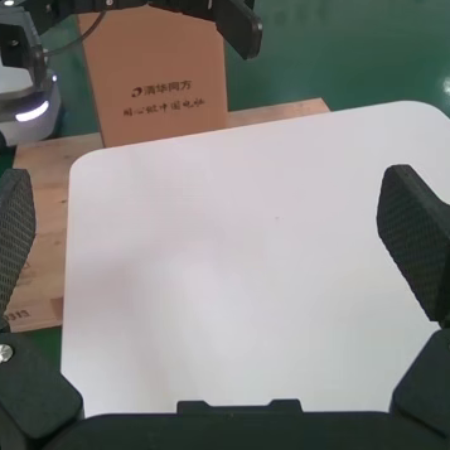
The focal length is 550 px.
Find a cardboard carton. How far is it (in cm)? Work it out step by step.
Location: (158, 82)
Edges: (90, 83), (224, 61)
Span in the image = √((224 − 90)² + (83 − 61)²) = 136 px
Real span ≈ 32.1 cm
Depth = focal length × real span / span in the image = 550 × 32.1 / 136 = 129.8 cm
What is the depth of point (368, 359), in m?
0.488
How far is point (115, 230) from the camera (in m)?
0.636
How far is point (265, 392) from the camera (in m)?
0.464
